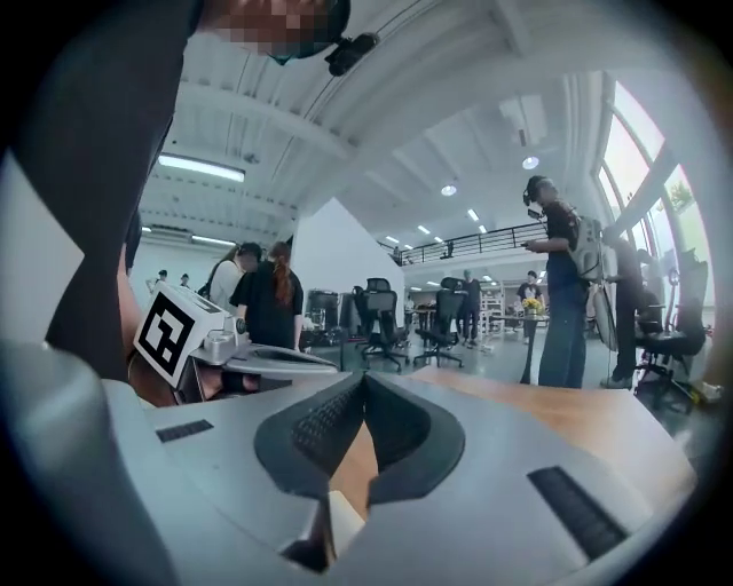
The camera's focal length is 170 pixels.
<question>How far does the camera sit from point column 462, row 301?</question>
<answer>approx. 2.02 metres</answer>
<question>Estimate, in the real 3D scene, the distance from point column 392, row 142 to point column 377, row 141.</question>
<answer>approx. 0.15 metres</answer>
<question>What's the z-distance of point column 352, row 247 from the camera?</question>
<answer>approx. 3.99 metres</answer>
